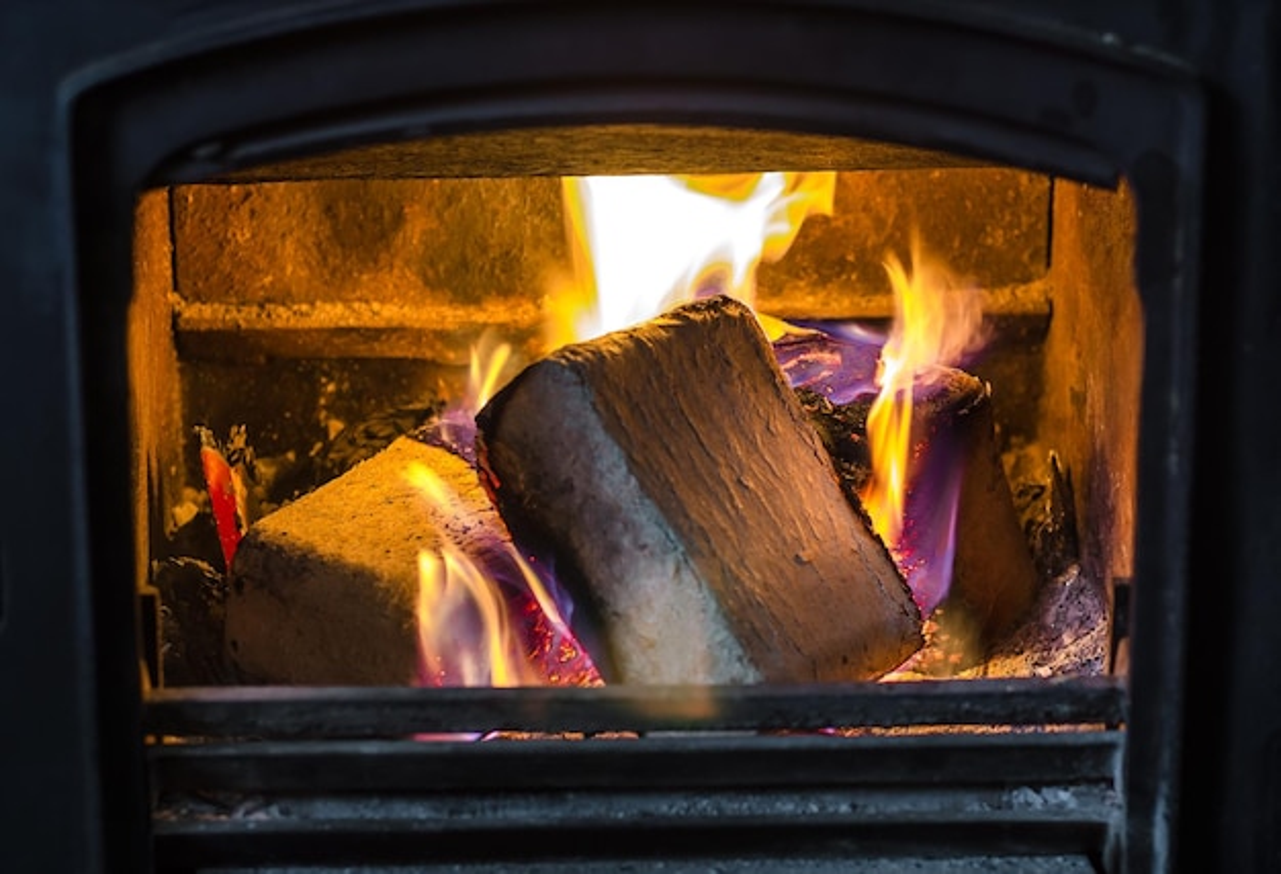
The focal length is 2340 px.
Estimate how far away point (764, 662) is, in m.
0.852
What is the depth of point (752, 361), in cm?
92.3
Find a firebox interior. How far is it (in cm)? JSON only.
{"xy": [481, 258], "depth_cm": 105.7}
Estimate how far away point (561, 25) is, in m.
0.755
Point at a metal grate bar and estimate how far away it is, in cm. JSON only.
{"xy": [627, 711], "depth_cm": 79.3}
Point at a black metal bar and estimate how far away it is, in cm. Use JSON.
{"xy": [641, 764], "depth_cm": 79.8}
